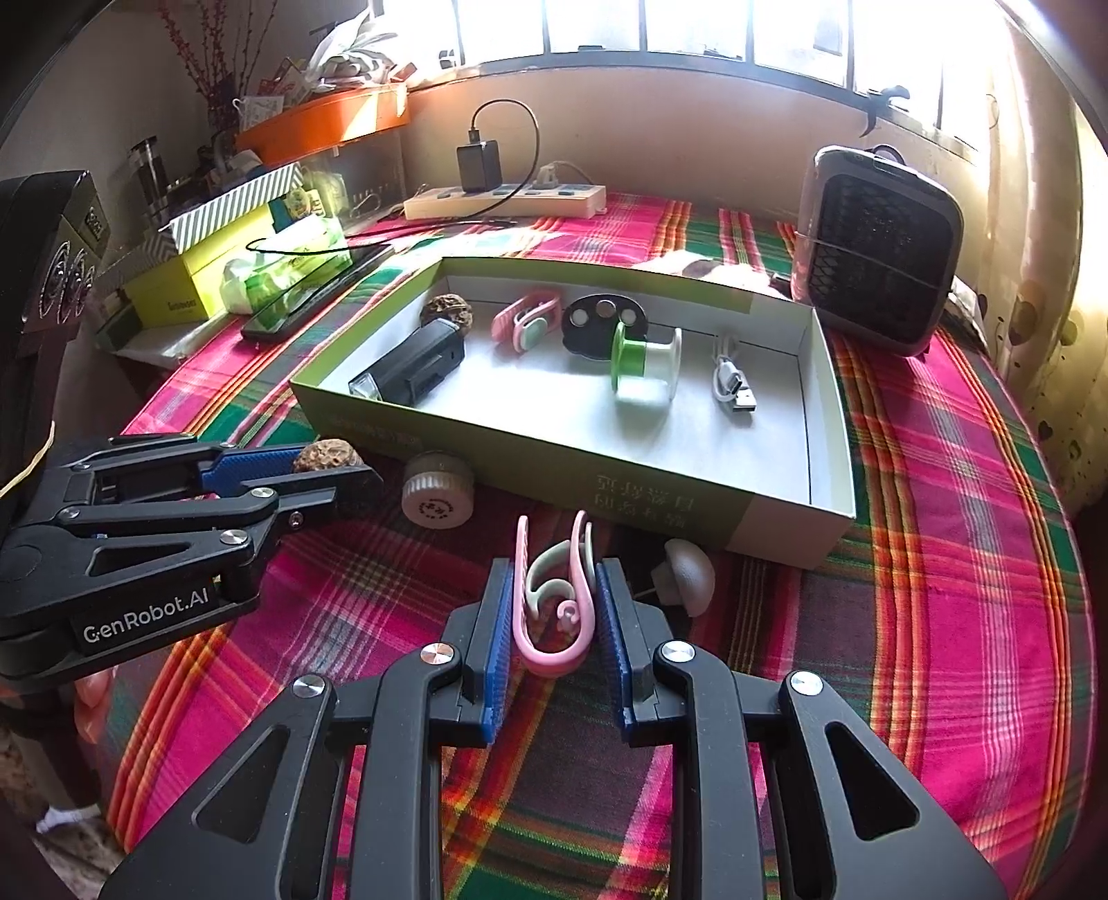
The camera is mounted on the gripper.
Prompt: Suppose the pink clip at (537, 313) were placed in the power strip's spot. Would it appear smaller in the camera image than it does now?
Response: yes

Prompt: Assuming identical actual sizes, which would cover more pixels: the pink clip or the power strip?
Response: the pink clip

